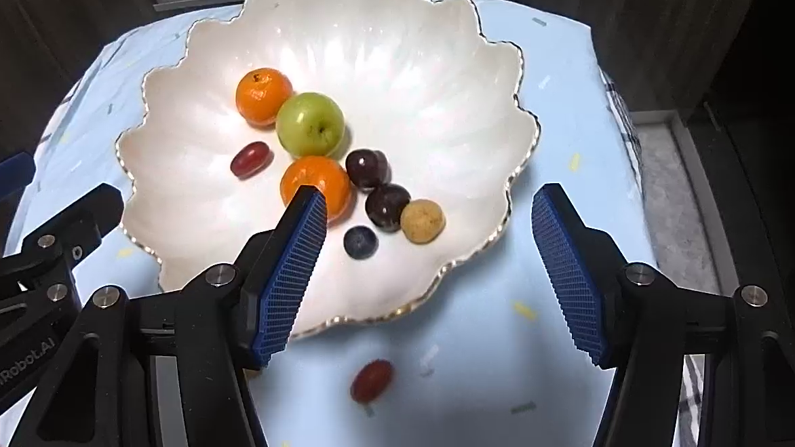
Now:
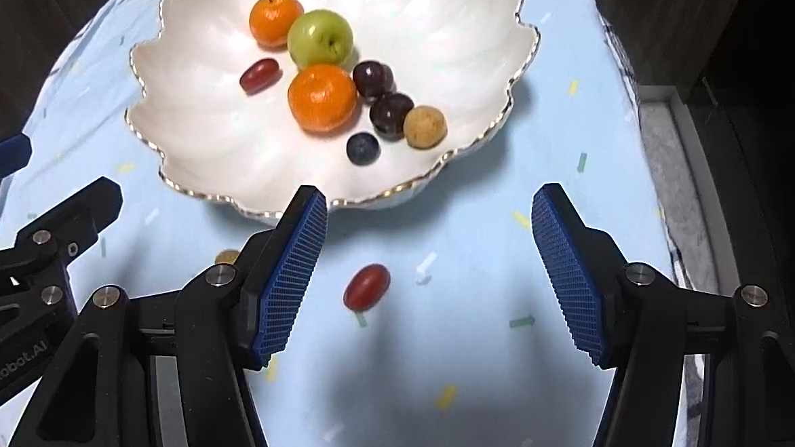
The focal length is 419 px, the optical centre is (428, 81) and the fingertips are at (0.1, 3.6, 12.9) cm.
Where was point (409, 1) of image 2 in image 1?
[400, 72]
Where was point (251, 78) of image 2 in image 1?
[242, 163]
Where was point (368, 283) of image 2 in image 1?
[373, 377]
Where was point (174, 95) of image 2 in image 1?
[164, 184]
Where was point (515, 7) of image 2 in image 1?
[513, 87]
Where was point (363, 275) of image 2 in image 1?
[368, 370]
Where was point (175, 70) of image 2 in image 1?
[163, 157]
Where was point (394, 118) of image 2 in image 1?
[390, 213]
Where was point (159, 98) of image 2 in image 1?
[148, 191]
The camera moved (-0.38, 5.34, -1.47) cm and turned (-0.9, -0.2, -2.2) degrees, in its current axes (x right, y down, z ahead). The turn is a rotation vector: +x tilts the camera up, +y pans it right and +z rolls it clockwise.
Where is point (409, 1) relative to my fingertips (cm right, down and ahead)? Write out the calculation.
Match in image 1: (400, 72)
Lens distortion: small
Without the rotation = (400, 72) rotated by (0.9, 0.2, 2.2) degrees = (402, 64)
Shift in y = 64 - 1 = 63 px
Pixels from centre = 64 - 81 = -17 px
Depth = (focal length * move down - pixels from centre * move ahead) / shift = (419 * 5.34 - (-17) * (-1.47)) / 63 = (2237.46 - 24.99) / 63 = 2212.47 / 63 = 35.1 cm
Right of the camera = (x - centre x) * depth / focal length = (409 - 428) * 35.1 / 419 = -1.6 cm
Down from the camera = (y - centre y) * depth / focal length = (1 - 81) * 35.1 / 419 = -6.7 cm
Offset = (right, down, depth) - fingertips = (-1.6, -6.7, 35.1) - (0.1, 3.6, 12.9) = (-1.7, -10.3, 22.2) cm
Is that point where the fingertips would close? no
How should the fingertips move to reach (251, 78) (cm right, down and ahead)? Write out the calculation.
Match in image 1: (242, 163)
Lens distortion: too large to triangulate
Depth: about 29.8 cm
Right of the camera: about -13.4 cm
Down from the camera: about -0.3 cm
Offset = (right, down, depth) - fingertips = (-13.4, -0.3, 29.8) - (0.1, 3.6, 12.9) = (-13.5, -3.9, 16.9) cm
Is that point where the fingertips would close? no
